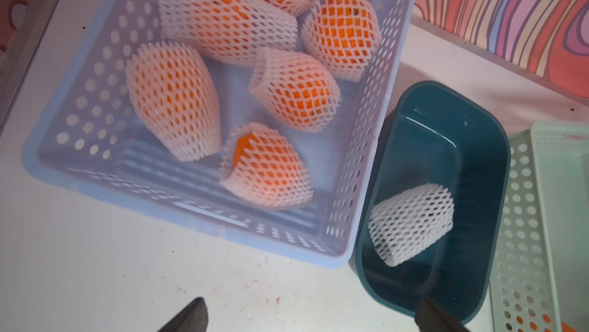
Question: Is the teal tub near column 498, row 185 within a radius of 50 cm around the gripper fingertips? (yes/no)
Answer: Yes

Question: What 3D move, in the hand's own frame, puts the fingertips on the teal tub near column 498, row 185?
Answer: 23.1 cm right, 3.1 cm down, 17.8 cm forward

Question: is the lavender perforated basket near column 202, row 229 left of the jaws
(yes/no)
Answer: Yes

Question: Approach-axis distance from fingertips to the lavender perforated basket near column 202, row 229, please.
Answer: 7.5 cm

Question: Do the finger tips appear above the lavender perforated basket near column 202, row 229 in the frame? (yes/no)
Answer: No

